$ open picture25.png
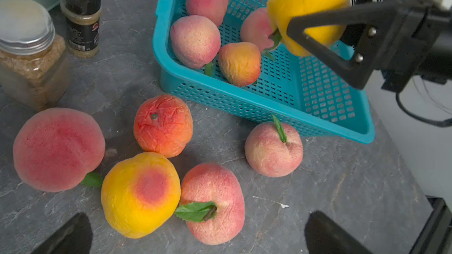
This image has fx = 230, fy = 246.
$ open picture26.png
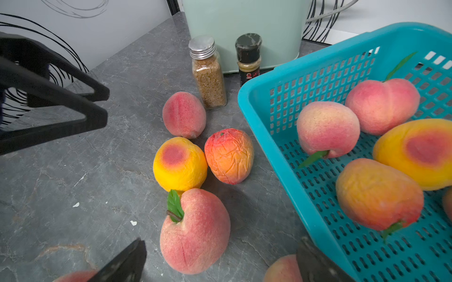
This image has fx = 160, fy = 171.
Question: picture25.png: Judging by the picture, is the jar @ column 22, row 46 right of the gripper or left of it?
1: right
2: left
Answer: 2

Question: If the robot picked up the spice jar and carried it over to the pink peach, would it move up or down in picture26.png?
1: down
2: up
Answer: 1

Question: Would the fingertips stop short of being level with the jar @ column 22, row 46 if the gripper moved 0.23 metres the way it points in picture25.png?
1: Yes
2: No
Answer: 2

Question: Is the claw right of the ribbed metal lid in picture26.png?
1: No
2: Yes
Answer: 2

